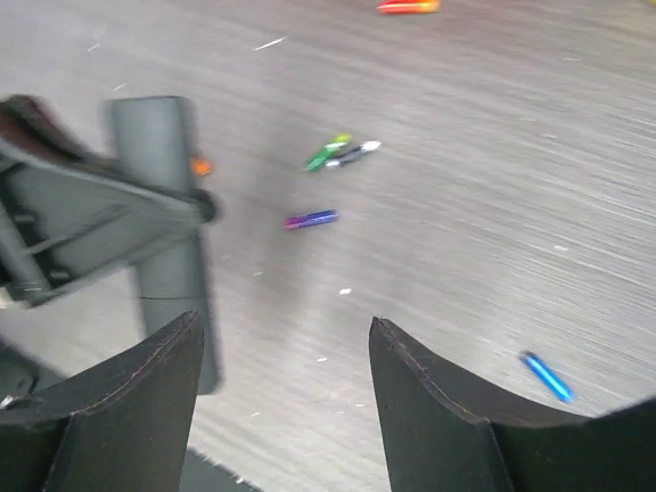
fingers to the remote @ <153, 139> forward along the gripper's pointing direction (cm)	8.9
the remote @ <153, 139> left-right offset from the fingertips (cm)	left by 6.0
